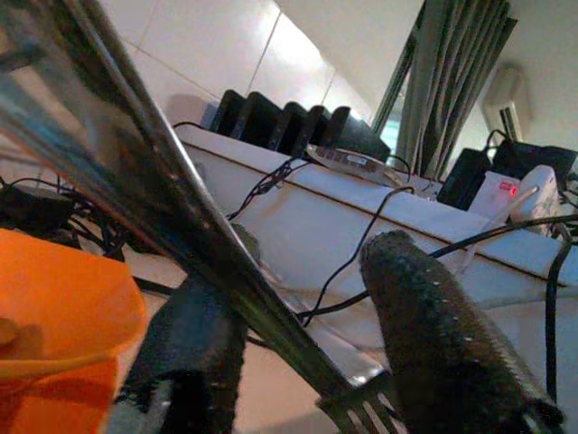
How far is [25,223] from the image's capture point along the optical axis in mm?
414

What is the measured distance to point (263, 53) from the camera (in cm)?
88.6

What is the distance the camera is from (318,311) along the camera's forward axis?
1.350 feet

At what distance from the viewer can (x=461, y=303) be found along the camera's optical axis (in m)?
0.066

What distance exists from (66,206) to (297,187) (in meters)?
0.310

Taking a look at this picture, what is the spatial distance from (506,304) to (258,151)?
40.9 cm

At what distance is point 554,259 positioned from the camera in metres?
0.295

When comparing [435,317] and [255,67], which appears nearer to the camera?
[435,317]

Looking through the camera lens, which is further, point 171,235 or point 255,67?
point 255,67

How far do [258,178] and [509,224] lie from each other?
373 mm

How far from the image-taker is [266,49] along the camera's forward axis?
35.06 inches

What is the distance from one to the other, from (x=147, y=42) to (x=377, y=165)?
1.803 ft

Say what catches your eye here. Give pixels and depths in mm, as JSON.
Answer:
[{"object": "metal fork", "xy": [162, 218], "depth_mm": 60}]

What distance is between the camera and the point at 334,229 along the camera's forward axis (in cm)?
49.0

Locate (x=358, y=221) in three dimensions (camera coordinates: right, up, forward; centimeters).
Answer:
(9.5, -0.8, 47.0)

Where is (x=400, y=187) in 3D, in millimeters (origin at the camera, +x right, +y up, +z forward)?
(141, 35, 441)

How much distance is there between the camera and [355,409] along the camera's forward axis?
0.344ft

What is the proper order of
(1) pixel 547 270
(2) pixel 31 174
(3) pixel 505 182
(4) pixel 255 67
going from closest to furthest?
1. (1) pixel 547 270
2. (3) pixel 505 182
3. (2) pixel 31 174
4. (4) pixel 255 67
